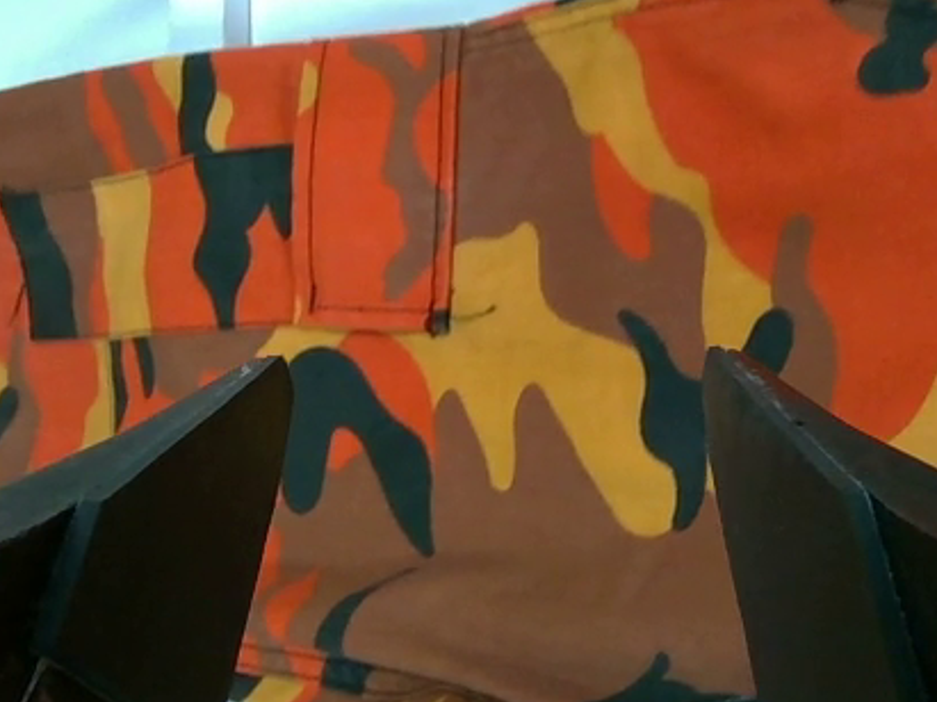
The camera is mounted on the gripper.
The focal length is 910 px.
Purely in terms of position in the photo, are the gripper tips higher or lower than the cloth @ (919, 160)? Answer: In the photo, the gripper tips appear lower than the cloth @ (919, 160).
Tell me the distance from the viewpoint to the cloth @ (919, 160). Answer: It's 25.2 cm away.
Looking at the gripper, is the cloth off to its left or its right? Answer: Right.
